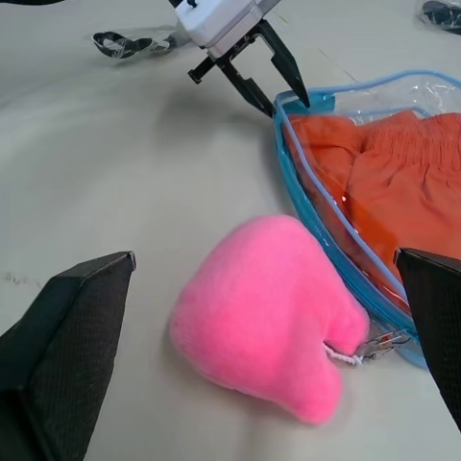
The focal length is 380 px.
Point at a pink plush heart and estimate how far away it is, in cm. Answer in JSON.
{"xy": [257, 312], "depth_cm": 16.2}
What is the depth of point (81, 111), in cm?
34.4
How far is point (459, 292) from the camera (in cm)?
7.3
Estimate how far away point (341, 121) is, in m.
0.320
